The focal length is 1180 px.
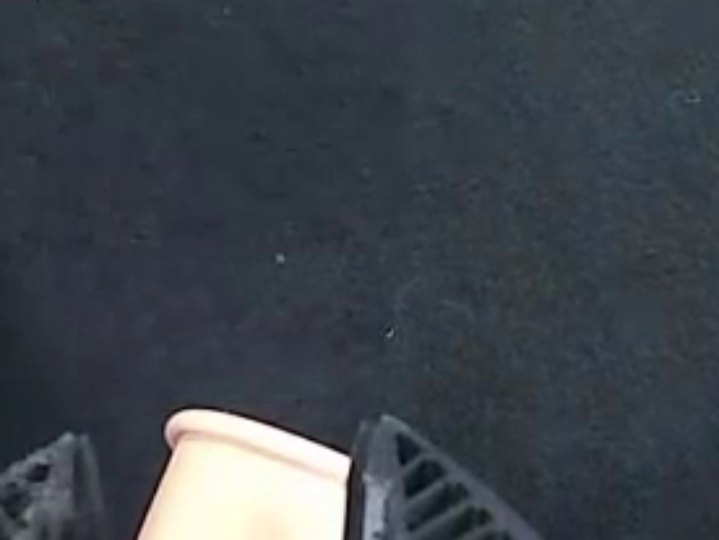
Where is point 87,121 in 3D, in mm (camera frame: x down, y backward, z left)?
(-34, -268, 62)

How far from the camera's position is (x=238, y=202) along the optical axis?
0.261m

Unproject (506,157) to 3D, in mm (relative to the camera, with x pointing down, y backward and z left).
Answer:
(-25, -276, -33)

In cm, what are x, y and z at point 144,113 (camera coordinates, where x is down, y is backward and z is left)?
(-3.6, -27.1, 4.9)

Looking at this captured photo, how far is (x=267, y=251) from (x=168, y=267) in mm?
22

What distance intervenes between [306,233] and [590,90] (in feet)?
0.259

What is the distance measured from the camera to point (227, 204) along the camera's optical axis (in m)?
0.260

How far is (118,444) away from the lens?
0.228 m

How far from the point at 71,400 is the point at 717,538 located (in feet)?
0.419

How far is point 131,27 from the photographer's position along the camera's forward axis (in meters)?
0.284

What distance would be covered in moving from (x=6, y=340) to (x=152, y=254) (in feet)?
0.120

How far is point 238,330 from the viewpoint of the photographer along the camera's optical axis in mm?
245

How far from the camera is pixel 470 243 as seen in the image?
26.2 cm

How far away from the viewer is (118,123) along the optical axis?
0.268m

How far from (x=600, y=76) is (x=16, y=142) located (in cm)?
13.7

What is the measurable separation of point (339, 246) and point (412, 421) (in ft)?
0.140

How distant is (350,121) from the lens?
10.88 inches

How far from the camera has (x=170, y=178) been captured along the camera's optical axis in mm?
262
